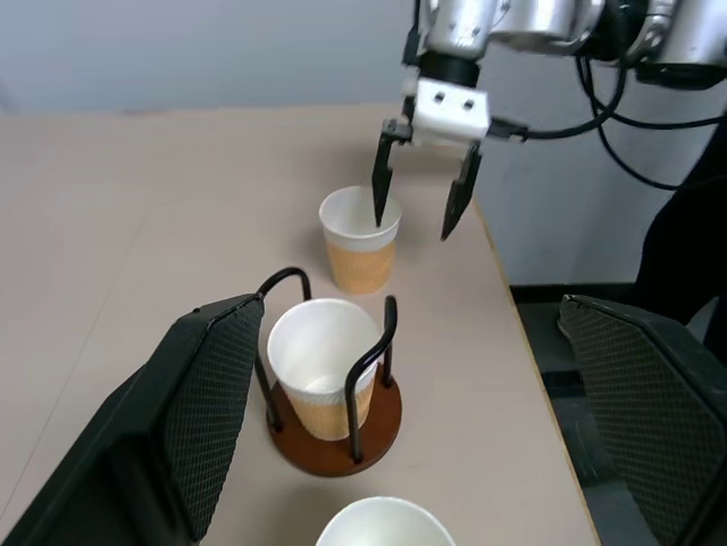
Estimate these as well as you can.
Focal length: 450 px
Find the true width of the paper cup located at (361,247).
Approximately 6.2 cm
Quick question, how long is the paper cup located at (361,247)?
Approximately 9.8 cm
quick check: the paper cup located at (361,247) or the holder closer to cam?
The holder
